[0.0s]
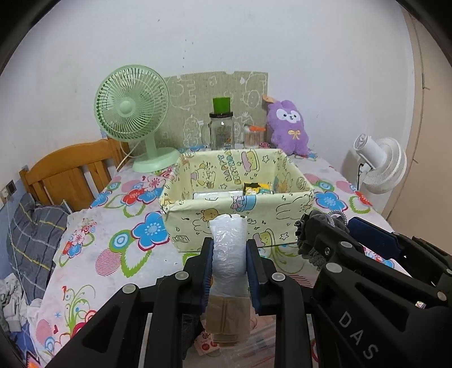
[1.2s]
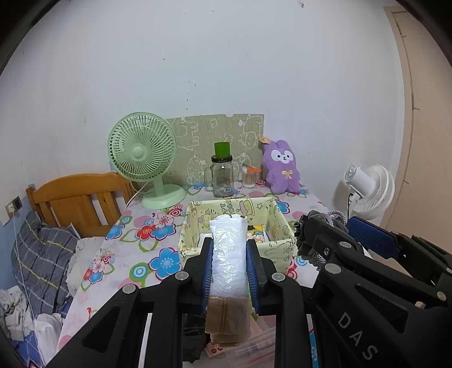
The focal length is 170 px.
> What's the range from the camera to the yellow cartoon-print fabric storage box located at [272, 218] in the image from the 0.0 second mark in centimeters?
21.4
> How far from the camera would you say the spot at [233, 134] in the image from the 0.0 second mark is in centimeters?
50.2
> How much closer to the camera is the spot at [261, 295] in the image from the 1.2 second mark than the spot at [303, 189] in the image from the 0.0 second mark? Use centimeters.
16.1
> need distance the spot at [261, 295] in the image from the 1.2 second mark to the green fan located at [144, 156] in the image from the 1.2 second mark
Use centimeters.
47.3
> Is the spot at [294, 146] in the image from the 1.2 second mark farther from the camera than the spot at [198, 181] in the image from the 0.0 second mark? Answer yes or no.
Yes.
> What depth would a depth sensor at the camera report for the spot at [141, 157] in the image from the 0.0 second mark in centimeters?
54.0
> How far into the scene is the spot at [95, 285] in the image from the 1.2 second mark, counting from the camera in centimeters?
26.9
